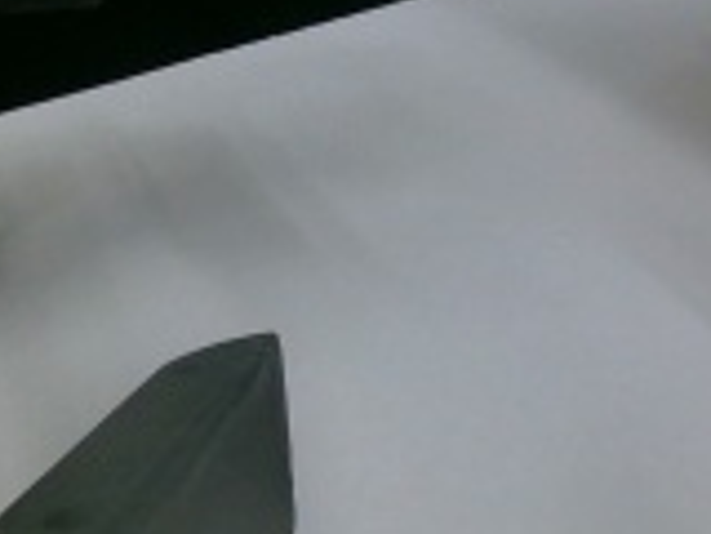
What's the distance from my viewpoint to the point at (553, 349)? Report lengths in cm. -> 24.4 centimetres from the camera.
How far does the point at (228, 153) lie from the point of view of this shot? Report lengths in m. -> Looks like 0.384 metres.
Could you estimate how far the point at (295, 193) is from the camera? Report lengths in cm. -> That's 34.5 centimetres.
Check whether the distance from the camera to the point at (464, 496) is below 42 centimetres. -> yes
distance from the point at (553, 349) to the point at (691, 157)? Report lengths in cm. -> The distance is about 10.2 centimetres.
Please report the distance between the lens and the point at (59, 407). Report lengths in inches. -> Roughly 10.9 inches.
